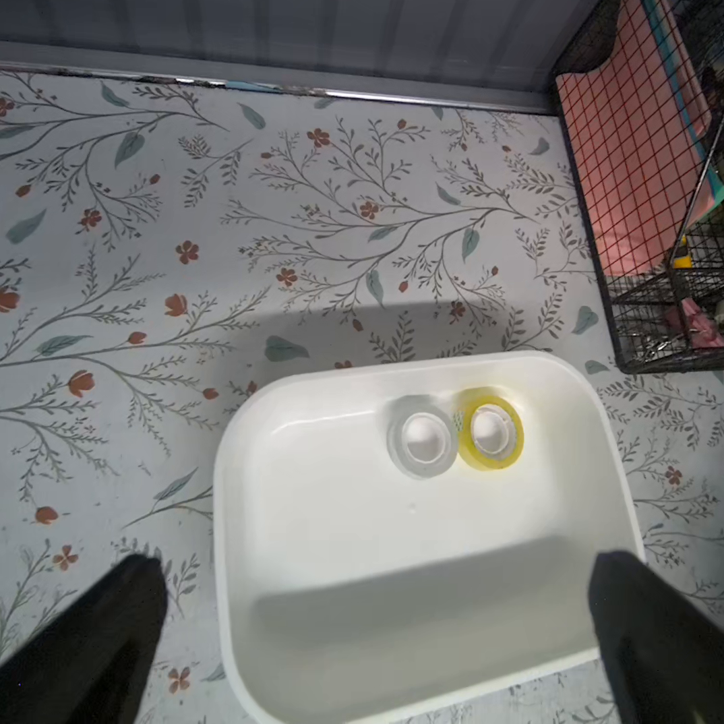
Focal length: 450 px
Q1. How far must the fingertips go to be at the yellow roll? Give it in centimetres. Format: JSON
A1. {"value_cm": 25.4}

